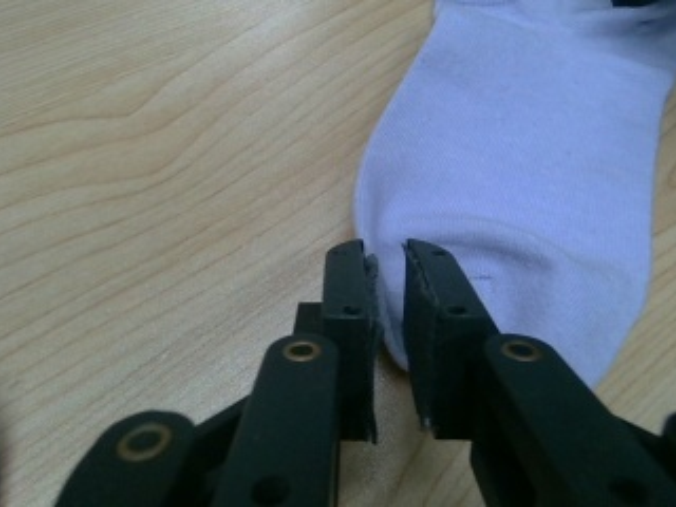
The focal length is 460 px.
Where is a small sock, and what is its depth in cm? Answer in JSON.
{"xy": [508, 172], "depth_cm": 12.1}
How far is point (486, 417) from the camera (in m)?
0.070
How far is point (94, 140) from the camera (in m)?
0.134
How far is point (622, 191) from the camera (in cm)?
12.2
